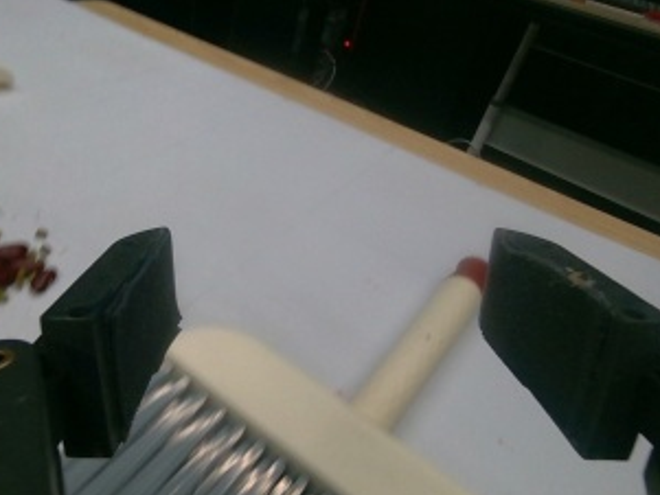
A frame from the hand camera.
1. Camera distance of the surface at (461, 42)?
About 1669 millimeters
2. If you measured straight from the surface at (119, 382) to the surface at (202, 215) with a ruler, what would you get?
About 233 millimeters
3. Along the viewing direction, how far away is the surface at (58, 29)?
About 477 millimeters
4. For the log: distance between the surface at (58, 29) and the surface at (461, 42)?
About 1478 millimeters
